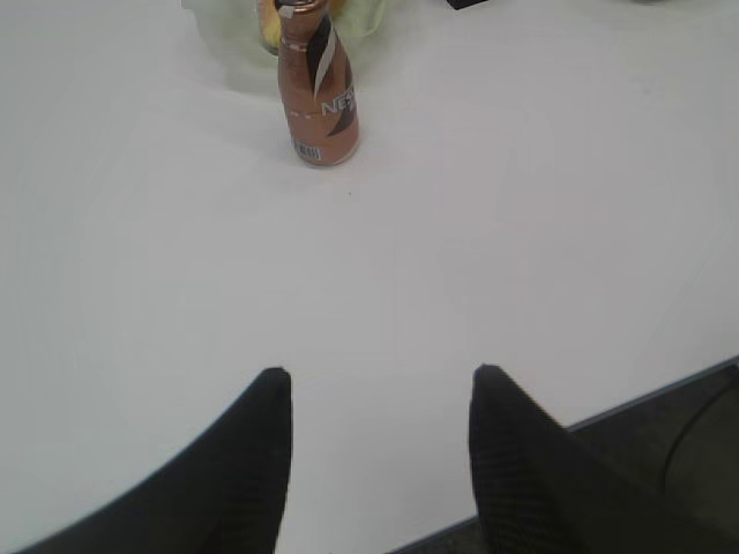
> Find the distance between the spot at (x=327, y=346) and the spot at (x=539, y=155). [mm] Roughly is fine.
240 millimetres
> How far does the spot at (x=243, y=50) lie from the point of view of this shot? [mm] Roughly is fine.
567 millimetres
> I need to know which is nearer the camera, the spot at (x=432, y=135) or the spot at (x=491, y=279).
the spot at (x=491, y=279)
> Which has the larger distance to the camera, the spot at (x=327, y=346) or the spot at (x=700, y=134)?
the spot at (x=700, y=134)
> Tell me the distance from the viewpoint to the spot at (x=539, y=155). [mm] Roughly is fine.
473 millimetres
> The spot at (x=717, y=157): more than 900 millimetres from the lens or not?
no
